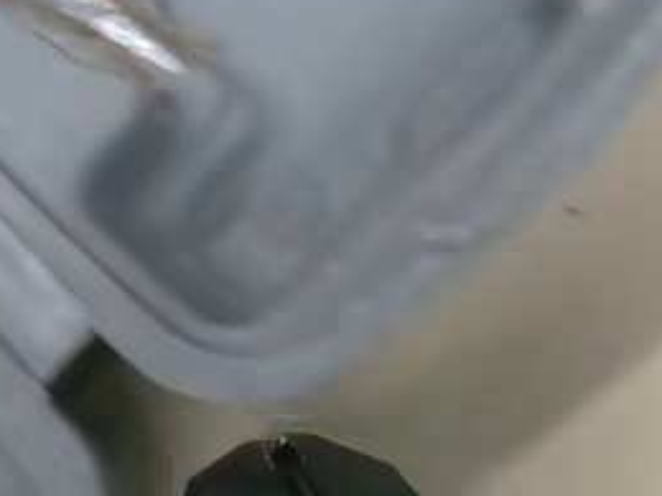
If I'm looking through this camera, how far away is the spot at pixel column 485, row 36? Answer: 101 millimetres or so.
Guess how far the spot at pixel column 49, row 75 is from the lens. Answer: Roughly 103 millimetres.
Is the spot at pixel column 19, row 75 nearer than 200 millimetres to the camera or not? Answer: yes
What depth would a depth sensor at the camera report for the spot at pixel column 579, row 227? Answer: Depth: 102 millimetres.
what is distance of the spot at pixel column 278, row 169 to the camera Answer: The depth is 102 millimetres.
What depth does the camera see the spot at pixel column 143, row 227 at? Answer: The depth is 100 millimetres.
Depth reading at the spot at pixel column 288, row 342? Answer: Close to 89 millimetres.
